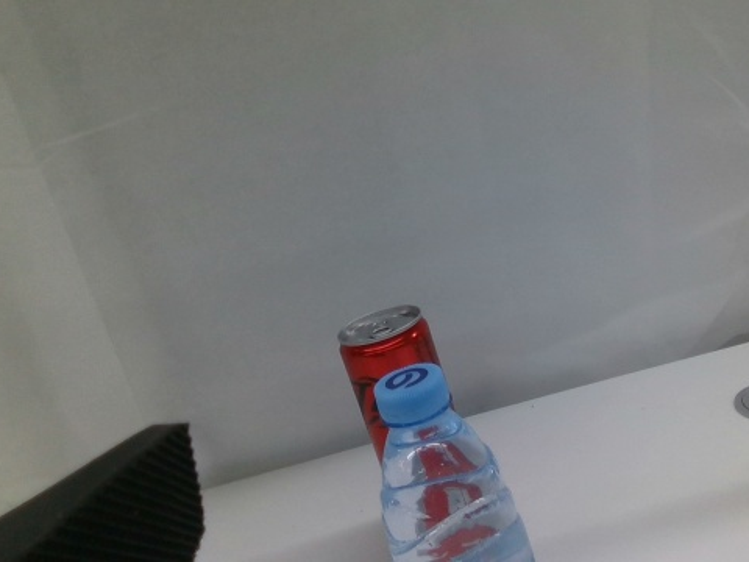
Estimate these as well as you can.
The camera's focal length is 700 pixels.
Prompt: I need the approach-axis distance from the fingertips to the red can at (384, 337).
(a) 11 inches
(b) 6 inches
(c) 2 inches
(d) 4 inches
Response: (a)

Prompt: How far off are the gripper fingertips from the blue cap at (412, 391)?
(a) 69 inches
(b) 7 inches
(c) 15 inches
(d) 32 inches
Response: (b)

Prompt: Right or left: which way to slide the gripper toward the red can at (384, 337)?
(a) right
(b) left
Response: (b)

